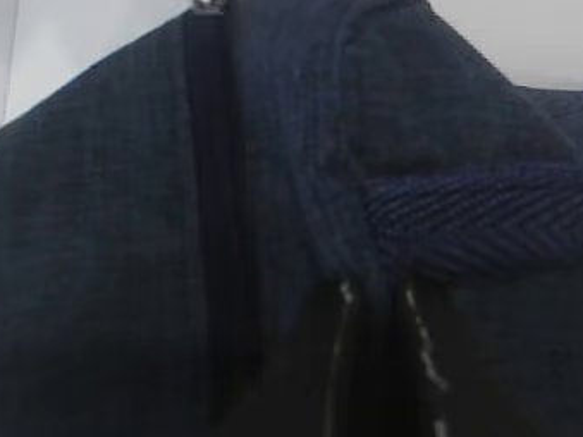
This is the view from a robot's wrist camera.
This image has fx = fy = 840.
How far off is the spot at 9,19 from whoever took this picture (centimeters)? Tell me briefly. 48.0cm, roughly.
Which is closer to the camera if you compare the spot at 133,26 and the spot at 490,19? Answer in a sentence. That's the spot at 490,19.
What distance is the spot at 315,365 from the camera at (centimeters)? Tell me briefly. 9.4cm, roughly.
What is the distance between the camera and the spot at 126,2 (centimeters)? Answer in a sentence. The camera is 43.2cm from the spot at 126,2.
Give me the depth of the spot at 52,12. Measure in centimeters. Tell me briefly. Somewhere near 46.6cm.
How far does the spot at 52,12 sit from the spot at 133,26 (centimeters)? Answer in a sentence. They're about 6.6cm apart.
